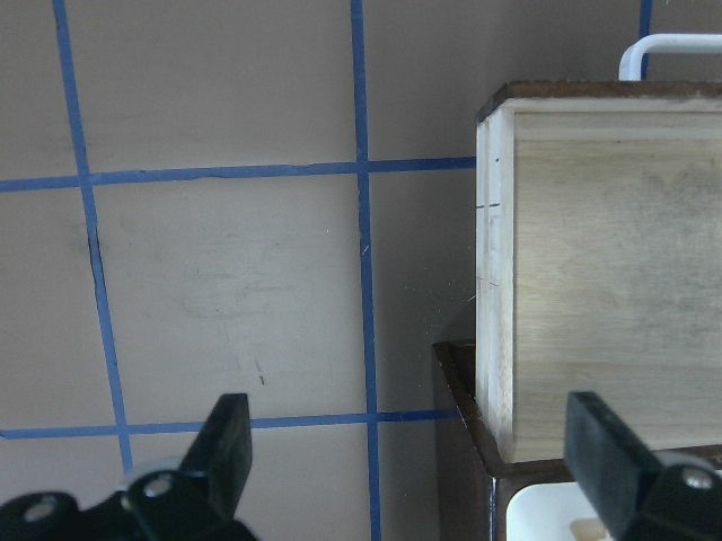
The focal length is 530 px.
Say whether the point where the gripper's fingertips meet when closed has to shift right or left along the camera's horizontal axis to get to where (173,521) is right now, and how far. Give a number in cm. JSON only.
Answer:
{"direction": "left", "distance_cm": 4.3}

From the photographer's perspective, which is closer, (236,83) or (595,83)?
(595,83)

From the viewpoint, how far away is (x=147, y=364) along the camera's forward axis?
19.23 inches

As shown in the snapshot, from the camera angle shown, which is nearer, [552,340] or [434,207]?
[552,340]

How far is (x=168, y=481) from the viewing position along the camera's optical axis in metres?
0.10

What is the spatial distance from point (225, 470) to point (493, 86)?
406 millimetres

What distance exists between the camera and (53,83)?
0.43 m

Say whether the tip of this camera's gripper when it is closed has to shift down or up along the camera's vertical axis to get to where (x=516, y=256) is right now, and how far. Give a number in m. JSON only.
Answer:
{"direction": "up", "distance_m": 0.047}

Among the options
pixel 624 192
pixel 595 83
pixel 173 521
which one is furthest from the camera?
pixel 624 192

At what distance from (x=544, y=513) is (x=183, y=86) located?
411 mm

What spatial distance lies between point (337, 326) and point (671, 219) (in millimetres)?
281

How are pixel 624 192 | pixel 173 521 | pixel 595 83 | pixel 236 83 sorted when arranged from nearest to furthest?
pixel 173 521 → pixel 595 83 → pixel 624 192 → pixel 236 83

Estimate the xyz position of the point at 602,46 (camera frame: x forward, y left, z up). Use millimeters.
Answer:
(442, -196, 187)

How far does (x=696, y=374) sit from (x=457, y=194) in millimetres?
228

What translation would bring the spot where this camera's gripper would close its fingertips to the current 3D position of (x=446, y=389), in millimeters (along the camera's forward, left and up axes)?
(258, -49, -57)

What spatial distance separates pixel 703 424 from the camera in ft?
1.23

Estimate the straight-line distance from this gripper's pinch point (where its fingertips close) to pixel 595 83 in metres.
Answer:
0.22

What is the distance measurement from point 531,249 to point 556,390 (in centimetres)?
10.0

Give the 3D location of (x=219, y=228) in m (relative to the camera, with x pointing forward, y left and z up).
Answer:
(0.464, 0.133, 0.036)

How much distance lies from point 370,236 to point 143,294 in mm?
211

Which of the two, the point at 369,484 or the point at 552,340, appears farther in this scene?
the point at 369,484

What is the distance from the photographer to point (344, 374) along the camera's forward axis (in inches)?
19.51

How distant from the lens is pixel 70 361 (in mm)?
486

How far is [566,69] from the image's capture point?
0.45m

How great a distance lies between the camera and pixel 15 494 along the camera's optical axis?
0.51 meters

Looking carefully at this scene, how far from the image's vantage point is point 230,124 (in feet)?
1.46

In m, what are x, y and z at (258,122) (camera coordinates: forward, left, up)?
(0.447, 0.094, 0.124)
